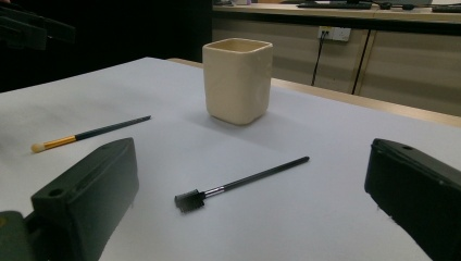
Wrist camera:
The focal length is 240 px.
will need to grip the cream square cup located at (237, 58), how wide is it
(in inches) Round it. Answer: 4 in
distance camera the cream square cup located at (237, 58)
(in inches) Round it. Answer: 12 in
